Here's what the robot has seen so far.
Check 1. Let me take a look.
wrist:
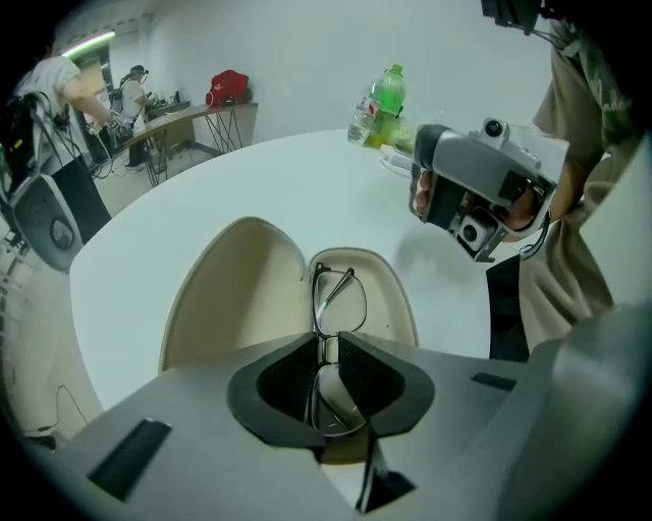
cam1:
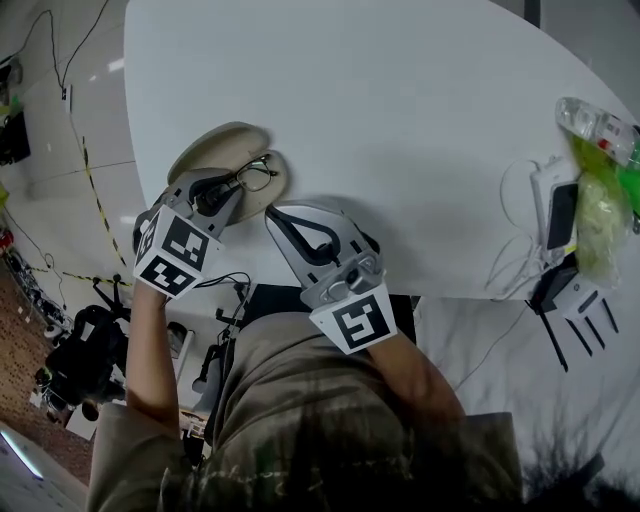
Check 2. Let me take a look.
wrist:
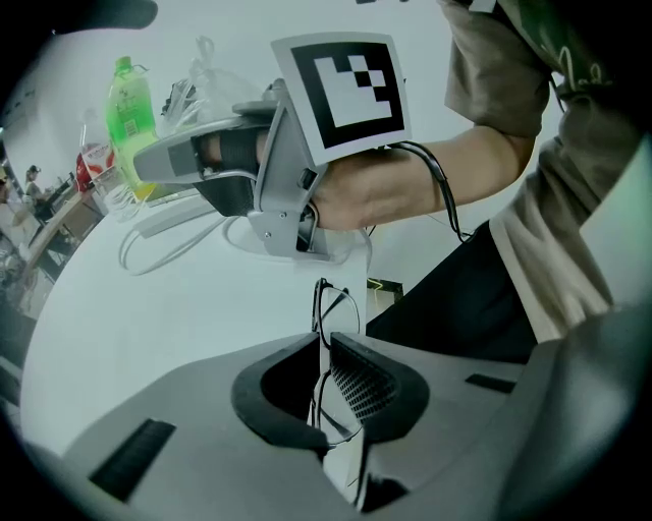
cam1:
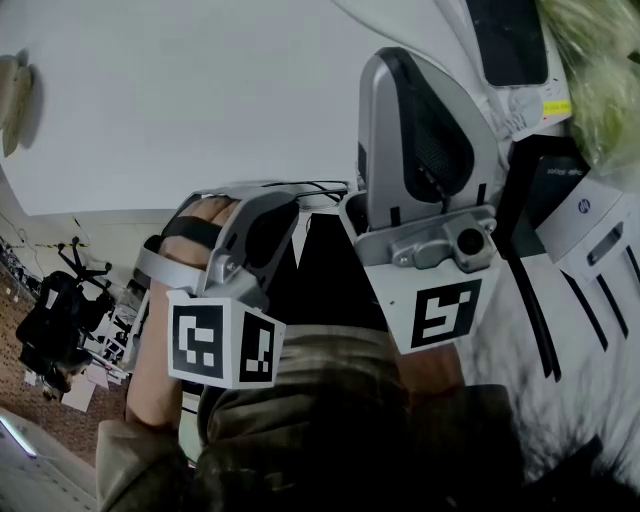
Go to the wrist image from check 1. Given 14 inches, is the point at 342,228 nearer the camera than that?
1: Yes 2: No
1: Yes
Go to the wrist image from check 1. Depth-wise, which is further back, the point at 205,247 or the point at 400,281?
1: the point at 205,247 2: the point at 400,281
2: the point at 400,281
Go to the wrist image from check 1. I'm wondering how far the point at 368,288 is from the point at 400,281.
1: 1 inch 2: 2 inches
2: 2 inches
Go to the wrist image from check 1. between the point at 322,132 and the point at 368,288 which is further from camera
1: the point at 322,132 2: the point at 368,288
1: the point at 322,132
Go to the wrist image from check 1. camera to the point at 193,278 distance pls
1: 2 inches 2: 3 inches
2: 3 inches
